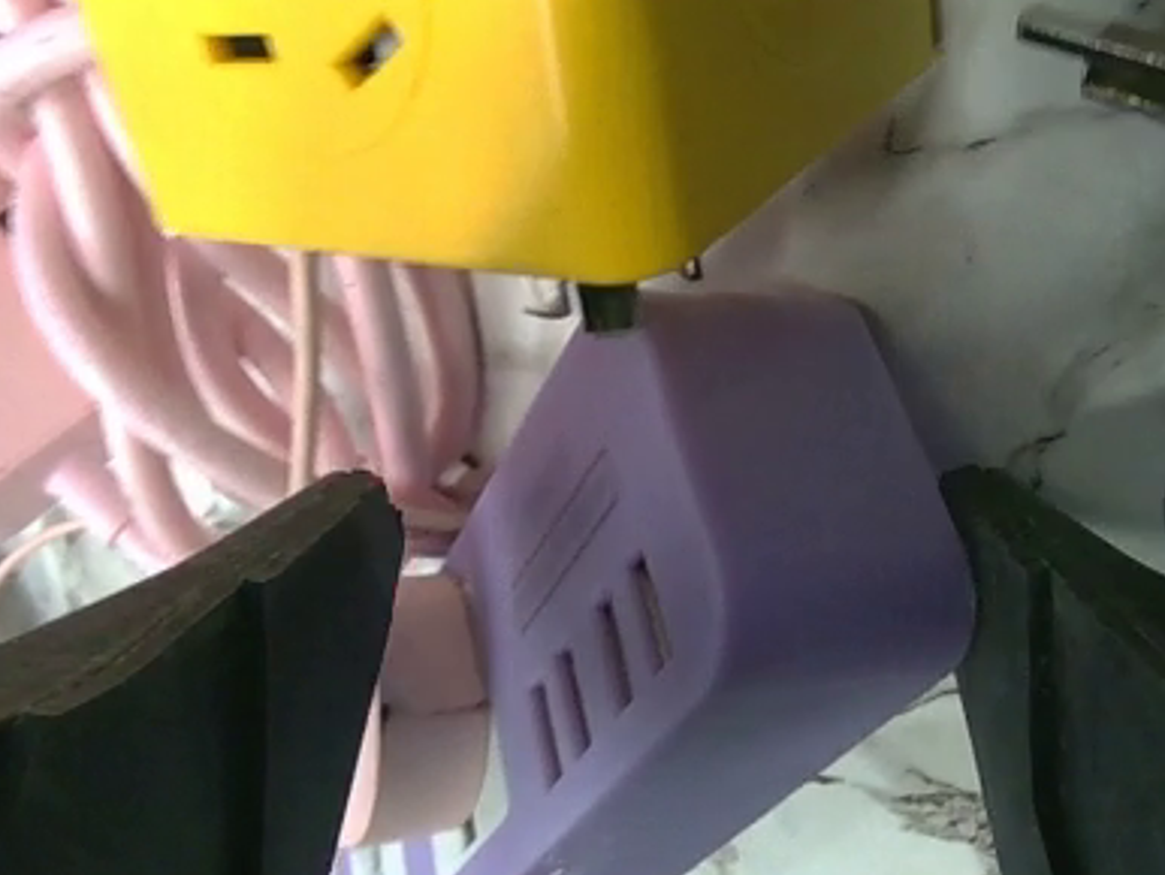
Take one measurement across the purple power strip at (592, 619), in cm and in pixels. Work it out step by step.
Physical span ≈ 5.4 cm
Edge pixels: (490, 485), (749, 823)
Span in the image = √((749 − 490)² + (823 − 485)²) = 426 px
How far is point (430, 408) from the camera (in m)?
0.185
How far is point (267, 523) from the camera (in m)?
0.123
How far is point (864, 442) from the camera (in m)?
0.129
